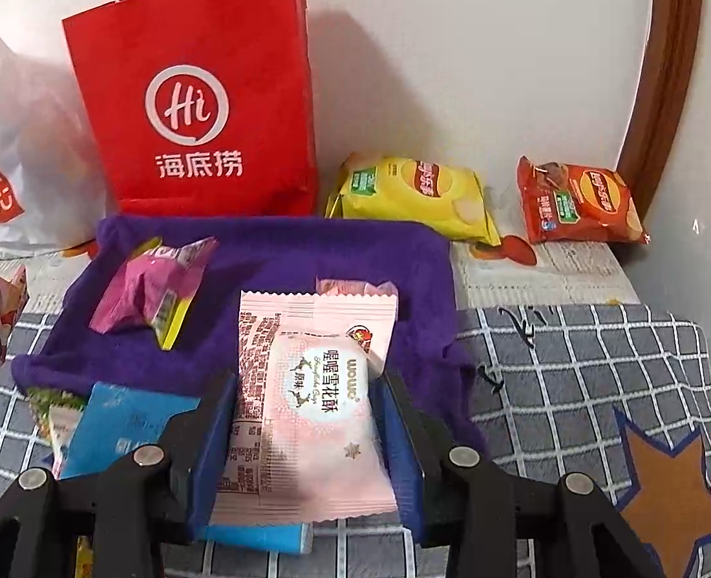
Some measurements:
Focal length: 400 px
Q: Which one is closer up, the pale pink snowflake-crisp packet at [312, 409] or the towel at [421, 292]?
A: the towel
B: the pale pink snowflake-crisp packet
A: B
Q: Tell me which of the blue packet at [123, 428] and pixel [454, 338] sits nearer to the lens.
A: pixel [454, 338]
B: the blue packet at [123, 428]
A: B
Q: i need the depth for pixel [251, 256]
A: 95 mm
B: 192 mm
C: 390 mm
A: C
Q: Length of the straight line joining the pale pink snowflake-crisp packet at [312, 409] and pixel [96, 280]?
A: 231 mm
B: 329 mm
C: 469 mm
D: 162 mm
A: B
